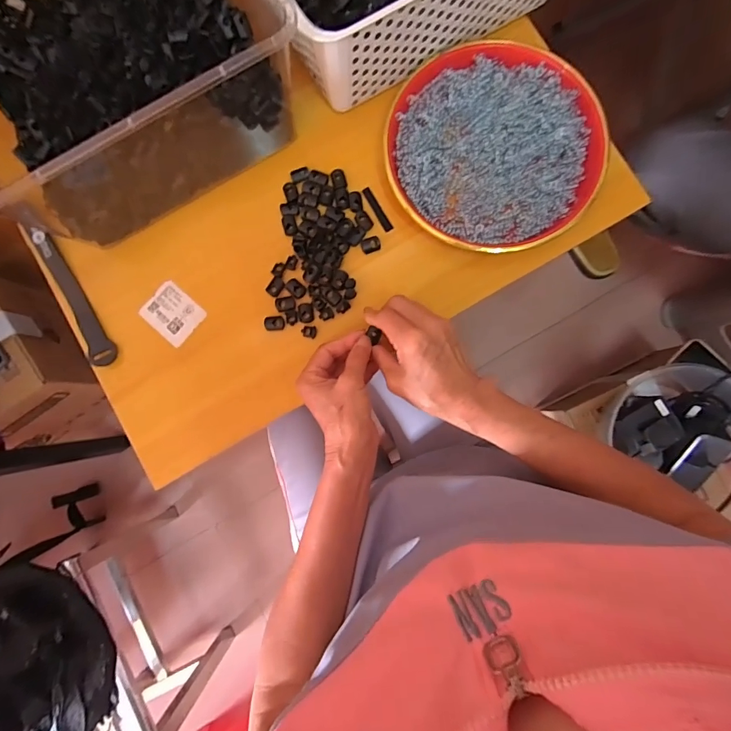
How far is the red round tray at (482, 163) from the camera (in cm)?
42.9
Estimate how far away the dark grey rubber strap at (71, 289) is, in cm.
43.8
